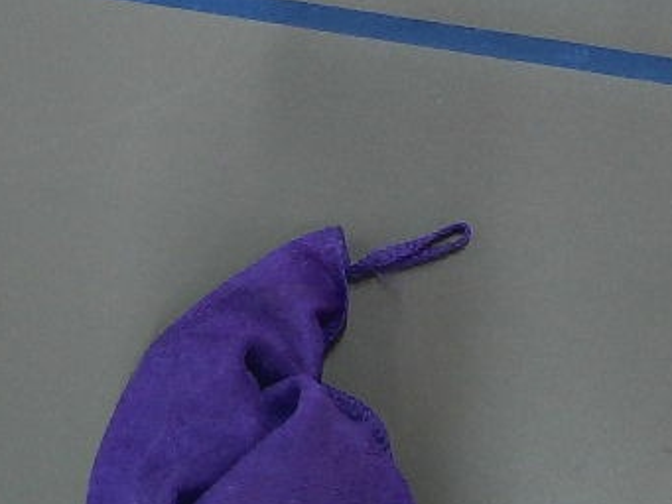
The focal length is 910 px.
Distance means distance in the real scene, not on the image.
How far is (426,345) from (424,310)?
13 mm

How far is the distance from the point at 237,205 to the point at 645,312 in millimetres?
159

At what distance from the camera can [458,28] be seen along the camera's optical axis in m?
0.340

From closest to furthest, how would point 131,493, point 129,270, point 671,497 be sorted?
point 131,493 → point 671,497 → point 129,270

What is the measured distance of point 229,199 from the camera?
0.356 meters

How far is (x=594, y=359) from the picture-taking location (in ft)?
1.105

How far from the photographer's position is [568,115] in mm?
335

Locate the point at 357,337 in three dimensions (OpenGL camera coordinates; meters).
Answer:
(0.008, -0.033, -0.351)

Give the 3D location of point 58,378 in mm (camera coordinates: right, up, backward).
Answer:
(-108, -49, -369)

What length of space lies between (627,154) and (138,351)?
0.202 meters

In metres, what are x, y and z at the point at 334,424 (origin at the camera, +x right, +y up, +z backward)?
(0.000, -0.055, -0.300)

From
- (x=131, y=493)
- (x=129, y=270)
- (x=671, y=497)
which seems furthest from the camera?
(x=129, y=270)

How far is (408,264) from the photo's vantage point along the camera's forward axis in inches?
13.60

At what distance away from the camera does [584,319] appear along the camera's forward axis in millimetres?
337

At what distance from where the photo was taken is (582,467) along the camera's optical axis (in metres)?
0.339

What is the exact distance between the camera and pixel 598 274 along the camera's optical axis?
1.101 feet

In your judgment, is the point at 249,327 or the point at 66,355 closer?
the point at 249,327

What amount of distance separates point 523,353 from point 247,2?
17.1 cm

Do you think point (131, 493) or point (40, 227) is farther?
point (40, 227)

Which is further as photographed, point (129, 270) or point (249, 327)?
point (129, 270)

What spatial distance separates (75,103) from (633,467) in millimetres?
255

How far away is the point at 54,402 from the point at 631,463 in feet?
0.728

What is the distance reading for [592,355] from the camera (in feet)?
1.106
